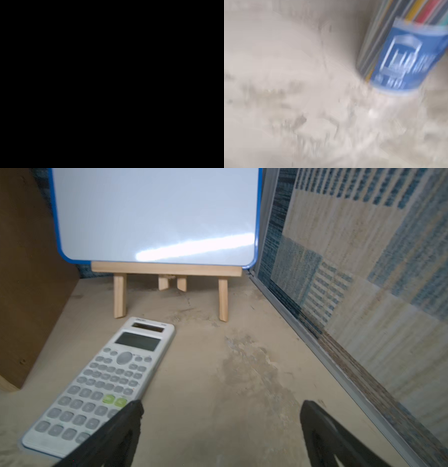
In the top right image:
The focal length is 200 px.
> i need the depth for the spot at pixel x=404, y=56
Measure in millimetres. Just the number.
212
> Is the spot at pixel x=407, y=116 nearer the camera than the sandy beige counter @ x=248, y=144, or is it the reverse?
sandy beige counter @ x=248, y=144
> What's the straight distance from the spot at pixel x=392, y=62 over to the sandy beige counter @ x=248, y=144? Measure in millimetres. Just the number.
150
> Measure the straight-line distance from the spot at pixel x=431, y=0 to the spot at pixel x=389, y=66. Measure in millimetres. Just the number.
60
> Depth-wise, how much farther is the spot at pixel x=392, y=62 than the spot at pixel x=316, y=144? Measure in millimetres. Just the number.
36
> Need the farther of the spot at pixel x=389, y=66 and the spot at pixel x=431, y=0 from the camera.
spot at pixel x=389, y=66
